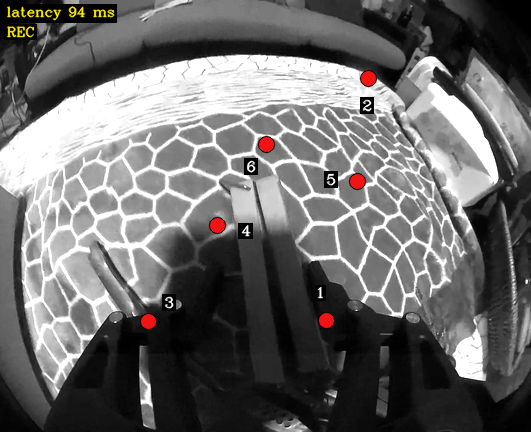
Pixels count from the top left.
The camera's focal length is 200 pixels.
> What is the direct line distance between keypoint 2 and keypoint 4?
37.6 cm
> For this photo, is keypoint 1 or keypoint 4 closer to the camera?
Keypoint 1
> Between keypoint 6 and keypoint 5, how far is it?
8.8 cm
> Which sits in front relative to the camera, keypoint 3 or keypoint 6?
Keypoint 3
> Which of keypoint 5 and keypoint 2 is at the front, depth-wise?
Keypoint 5
